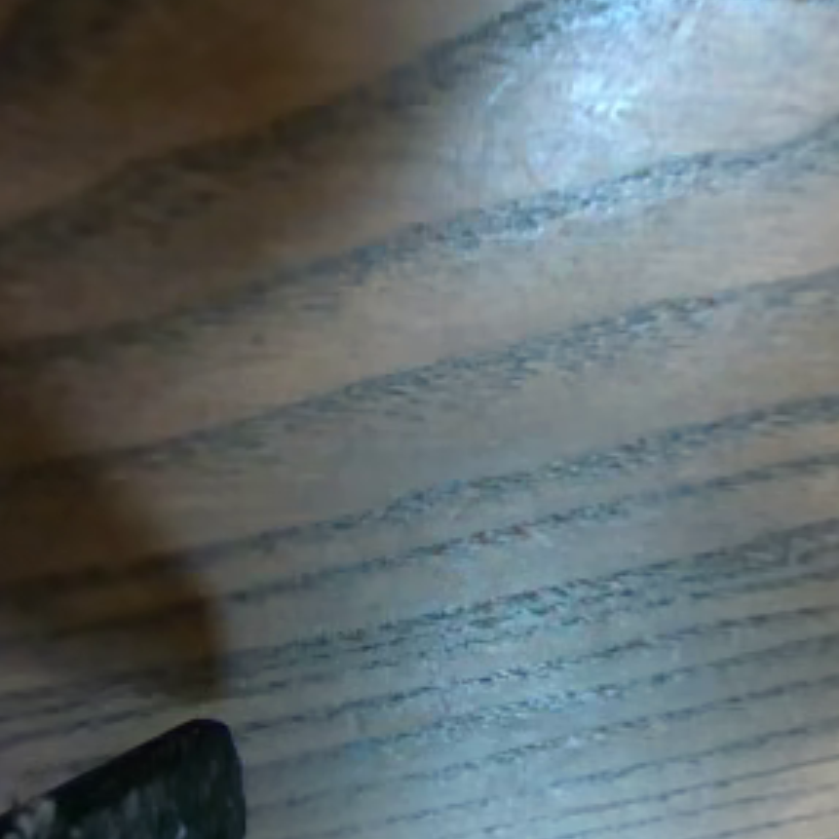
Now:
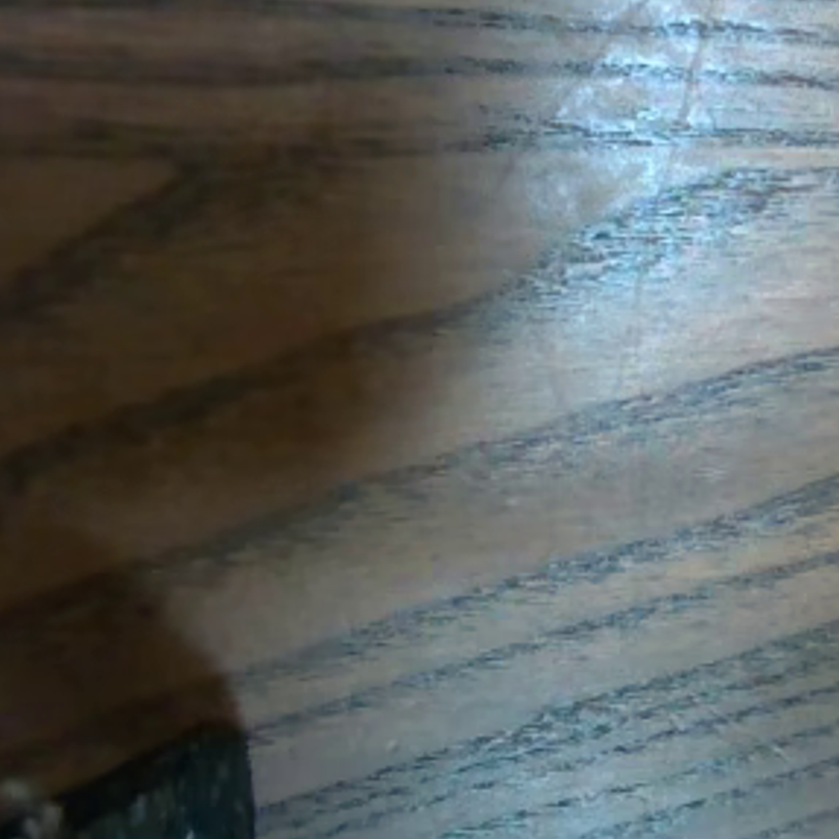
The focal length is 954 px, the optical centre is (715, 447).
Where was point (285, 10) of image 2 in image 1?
out of view
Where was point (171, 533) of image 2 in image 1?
[481, 336]
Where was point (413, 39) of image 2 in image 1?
out of view
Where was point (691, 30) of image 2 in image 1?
out of view
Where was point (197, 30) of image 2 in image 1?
out of view
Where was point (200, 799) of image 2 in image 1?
on the gripper
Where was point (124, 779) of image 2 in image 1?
on the gripper
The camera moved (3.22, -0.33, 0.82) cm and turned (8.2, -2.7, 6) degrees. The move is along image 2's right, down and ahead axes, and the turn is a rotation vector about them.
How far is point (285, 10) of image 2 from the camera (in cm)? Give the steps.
Match in image 1: out of view, so can't triangulate
Depth by eye ~ 8.2 cm
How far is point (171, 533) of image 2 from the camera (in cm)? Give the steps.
Match in image 1: (481, 336)
Lens distortion: small
With the camera's turn undone = (481, 336) rotated by (-8.2, 2.7, -6) degrees = (526, 496)
Disparity in x = 526 - 171 = 355 px
Pixels from centre = 526 - 715 = -189 px
Depth = (focal length * move right - pixels from centre * move ahead) / disparity = (954 * 3.22 - (-189) * 0.82) / 355 = (3071.88 - (-154.98)) / 355 = 3226.86 / 355 = 9.1 cm
